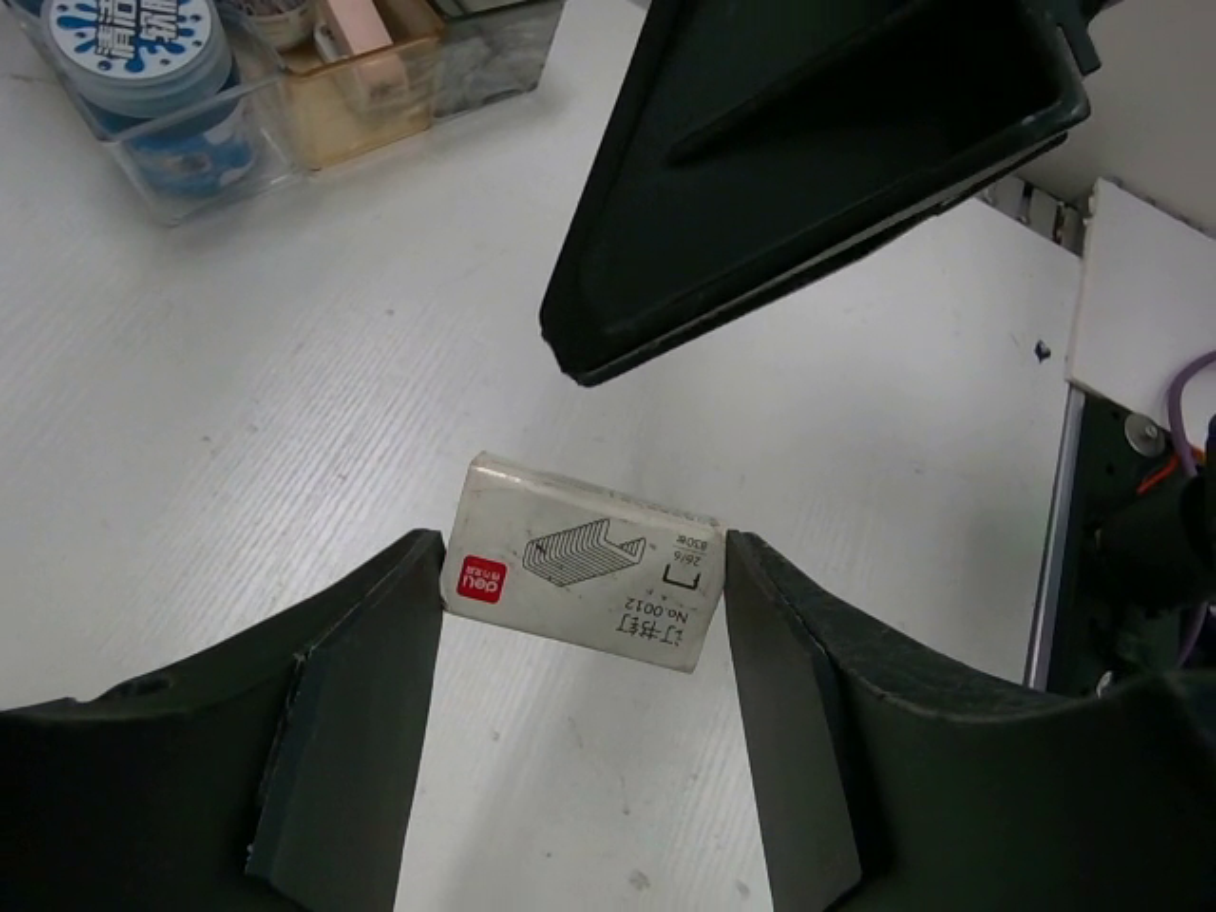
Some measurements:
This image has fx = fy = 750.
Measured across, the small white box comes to 3.0 centimetres.
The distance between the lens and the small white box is 14.2 centimetres.
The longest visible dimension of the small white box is 5.2 centimetres.
